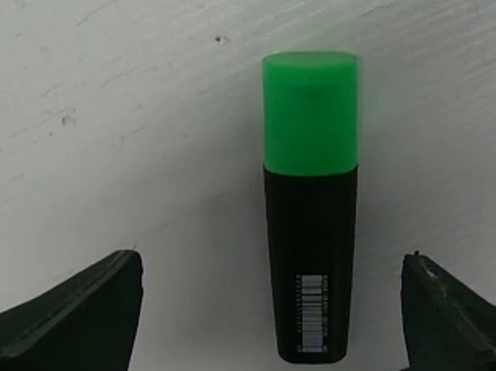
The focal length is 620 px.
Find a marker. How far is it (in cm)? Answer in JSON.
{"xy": [310, 88], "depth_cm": 16.5}
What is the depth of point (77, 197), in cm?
19.8
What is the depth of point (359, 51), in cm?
17.6
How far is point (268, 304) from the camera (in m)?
0.214
